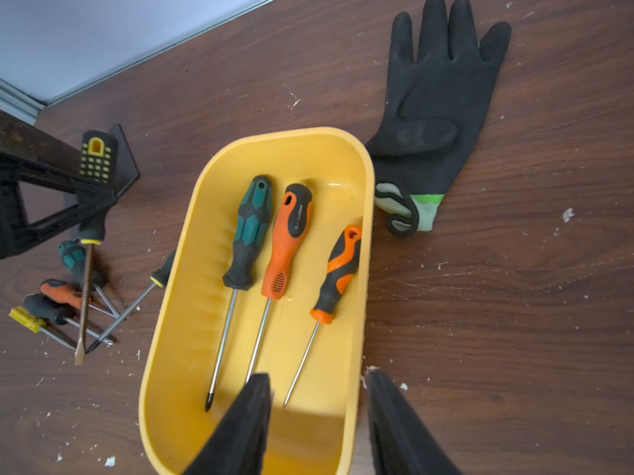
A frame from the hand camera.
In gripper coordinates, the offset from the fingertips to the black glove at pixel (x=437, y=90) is 11.2 cm to the right, 8.9 cm up and 21.5 cm forward.
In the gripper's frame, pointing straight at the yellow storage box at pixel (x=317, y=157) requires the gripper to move up.
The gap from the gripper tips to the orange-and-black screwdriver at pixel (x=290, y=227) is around 16.4 cm.
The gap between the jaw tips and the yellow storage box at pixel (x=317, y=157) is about 18.6 cm.
